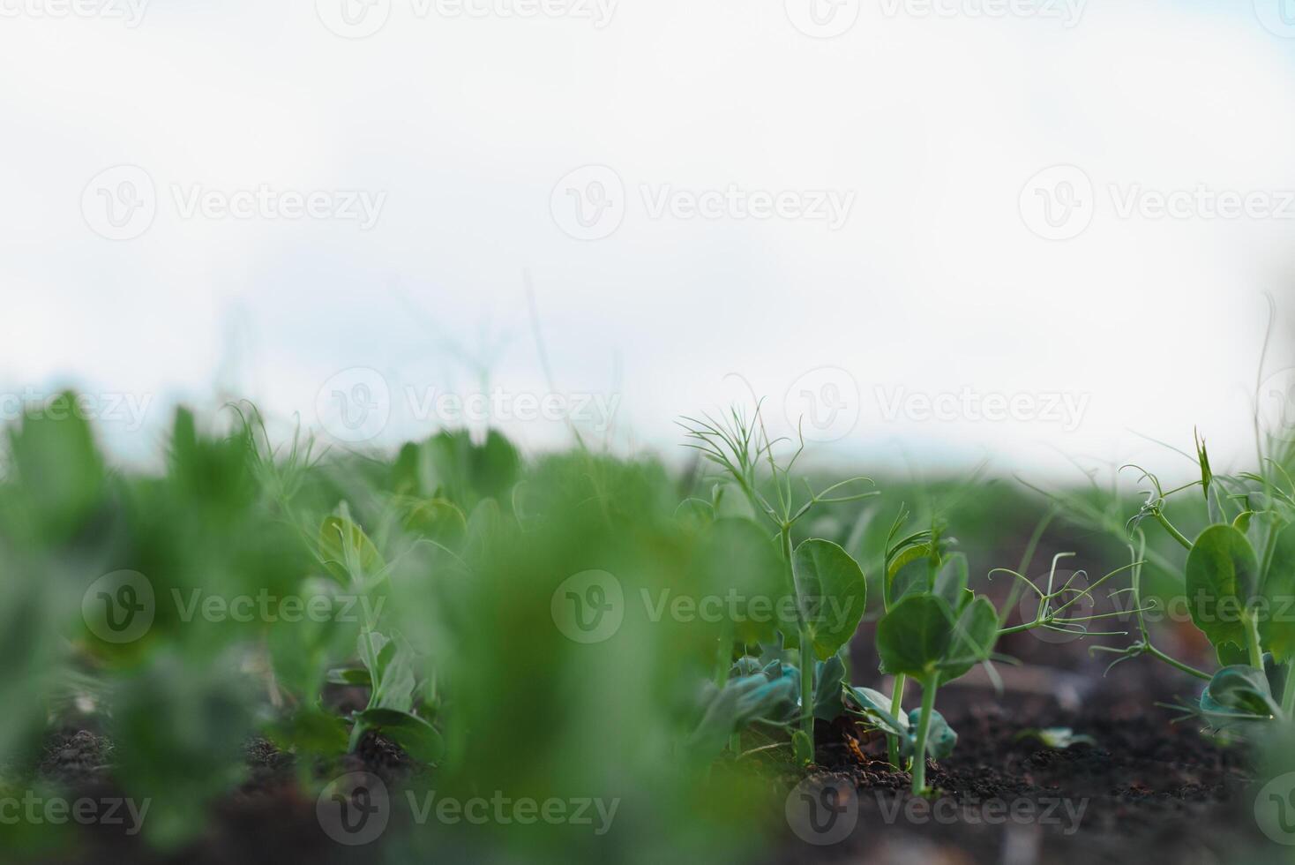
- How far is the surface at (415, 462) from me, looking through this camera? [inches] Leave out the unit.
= 18.0
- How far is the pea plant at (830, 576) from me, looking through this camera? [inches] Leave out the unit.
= 13.6
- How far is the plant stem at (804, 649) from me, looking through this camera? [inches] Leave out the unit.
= 14.0
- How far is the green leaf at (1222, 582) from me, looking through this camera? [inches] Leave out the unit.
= 14.0
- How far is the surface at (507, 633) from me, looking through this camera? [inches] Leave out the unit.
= 8.7
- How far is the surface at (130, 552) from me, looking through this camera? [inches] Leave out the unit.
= 10.8
